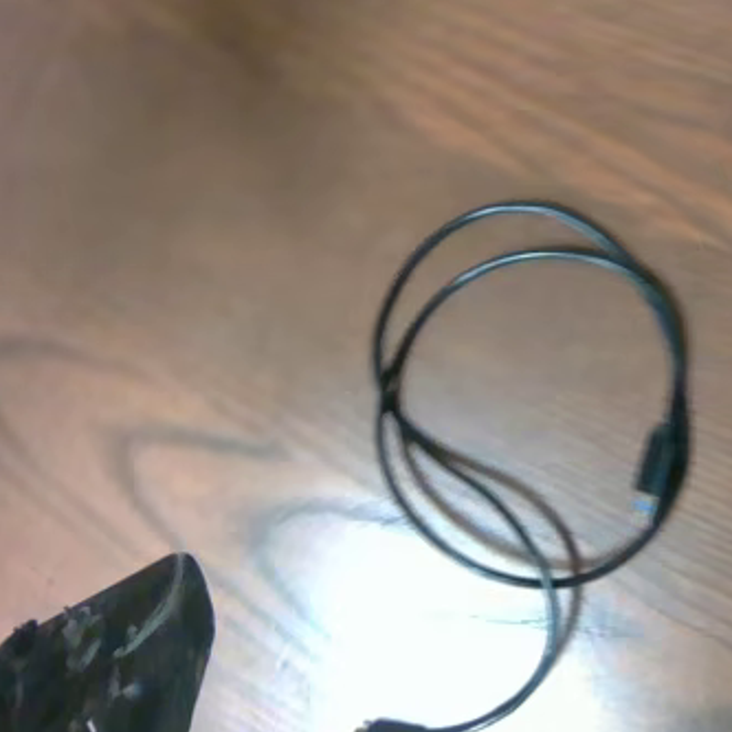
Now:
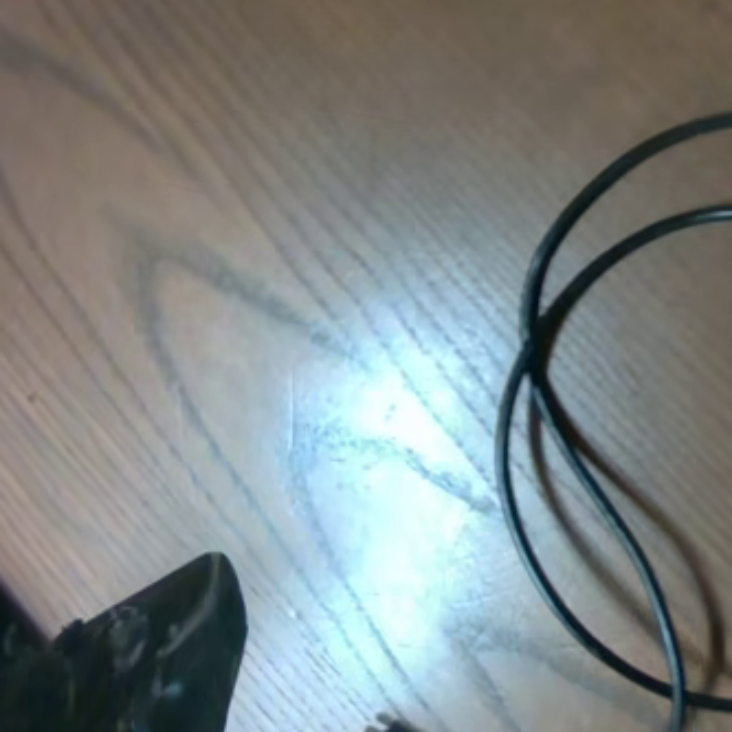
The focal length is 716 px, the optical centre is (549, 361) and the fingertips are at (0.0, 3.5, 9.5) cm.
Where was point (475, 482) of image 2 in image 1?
[381, 505]
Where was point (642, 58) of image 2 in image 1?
[399, 212]
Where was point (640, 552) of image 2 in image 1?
[500, 506]
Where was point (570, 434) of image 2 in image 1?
[433, 448]
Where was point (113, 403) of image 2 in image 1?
[112, 558]
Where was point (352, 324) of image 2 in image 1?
[274, 435]
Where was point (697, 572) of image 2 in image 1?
[539, 502]
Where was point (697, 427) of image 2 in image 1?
[505, 408]
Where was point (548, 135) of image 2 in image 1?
[358, 274]
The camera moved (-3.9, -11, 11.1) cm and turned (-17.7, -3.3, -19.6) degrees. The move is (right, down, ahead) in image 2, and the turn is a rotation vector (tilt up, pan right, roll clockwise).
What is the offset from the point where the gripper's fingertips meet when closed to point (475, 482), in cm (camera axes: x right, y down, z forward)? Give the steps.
Match in image 1: (381, 505)
Lens distortion: small
Without the rotation = (381, 505) rotated by (17.7, 3.3, 19.6) degrees = (423, 229)
Parallax in y = 229 - 482 = -253 px
Pixels from centre = 229 - 361 = -132 px
Depth = (focal length · move down - pixels from centre · move ahead) / parallax = (716 · (-11) - (-132) · 11.1) / (-253) = (-7876 - (-1465.2)) / (-253) = -6410.8 / (-253) = 25.3 cm
Right of the camera = (x - centre x) · depth / focal length = (475 - 549) · 25.3 / 716 = -2.6 cm
Down from the camera = (y - centre y) · depth / focal length = (482 - 361) · 25.3 / 716 = 4.3 cm
Offset = (right, down, depth) - fingertips = (-2.6, 4.3, 25.3) - (0.0, 3.5, 9.5) = (-2.6, 0.8, 15.8) cm
Would closing now pinch that exact spot? no
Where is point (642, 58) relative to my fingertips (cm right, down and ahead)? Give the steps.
Match in image 1: (399, 212)
Lens distortion: small
Without the rotation = (399, 212) rotated by (17.7, 3.3, 19.6) degrees = (531, -79)
Parallax in y = -79 - 58 = -137 px
Pixels from centre = -79 - 361 = -440 px
Depth = (focal length · move down - pixels from centre · move ahead) / parallax = (716 · (-11) - (-440) · 11.1) / (-137) = (-7876 - (-4884)) / (-137) = -2992 / (-137) = 21.8 cm
Right of the camera = (x - centre x) · depth / focal length = (642 - 549) · 21.8 / 716 = 2.8 cm
Down from the camera = (y - centre y) · depth / focal length = (58 - 361) · 21.8 / 716 = -9.2 cm
Offset = (right, down, depth) - fingertips = (2.8, -9.2, 21.8) - (0.0, 3.5, 9.5) = (2.8, -12.7, 12.3) cm
Would closing now pinch that exact spot? no
